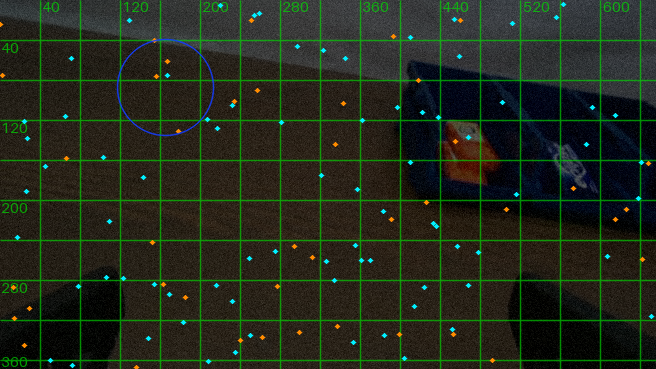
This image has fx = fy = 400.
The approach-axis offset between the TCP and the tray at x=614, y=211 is 250 millimeters.
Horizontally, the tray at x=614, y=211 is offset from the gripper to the right.
